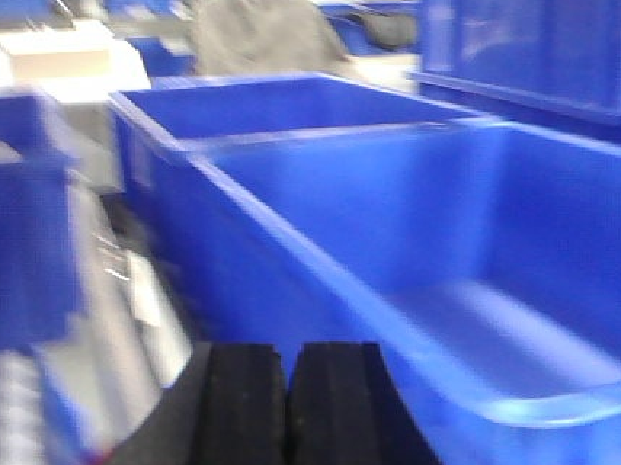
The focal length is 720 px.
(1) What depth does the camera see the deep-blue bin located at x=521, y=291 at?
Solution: 0.691m
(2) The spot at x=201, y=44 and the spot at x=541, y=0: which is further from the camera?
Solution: the spot at x=201, y=44
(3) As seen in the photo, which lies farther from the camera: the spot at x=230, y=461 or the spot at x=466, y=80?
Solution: the spot at x=466, y=80
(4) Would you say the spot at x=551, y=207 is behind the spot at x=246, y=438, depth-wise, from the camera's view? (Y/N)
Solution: Y
